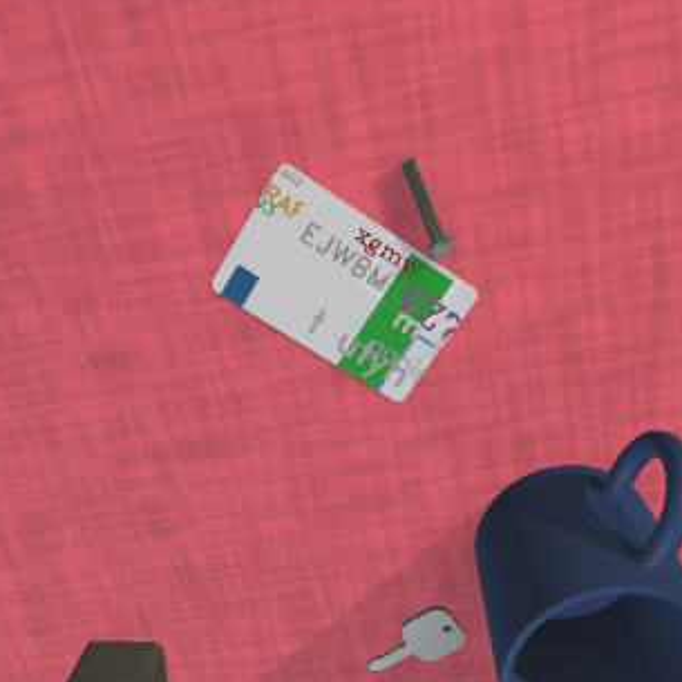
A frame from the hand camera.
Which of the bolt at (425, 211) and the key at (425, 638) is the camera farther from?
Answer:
the key
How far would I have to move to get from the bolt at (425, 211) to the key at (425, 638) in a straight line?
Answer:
about 18.9 centimeters
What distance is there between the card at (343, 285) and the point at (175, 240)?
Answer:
about 6.3 centimeters
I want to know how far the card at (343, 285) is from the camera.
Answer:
about 30.4 centimeters
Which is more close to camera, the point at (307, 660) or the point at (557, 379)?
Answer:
the point at (557, 379)
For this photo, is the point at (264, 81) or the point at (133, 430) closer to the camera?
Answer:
the point at (264, 81)
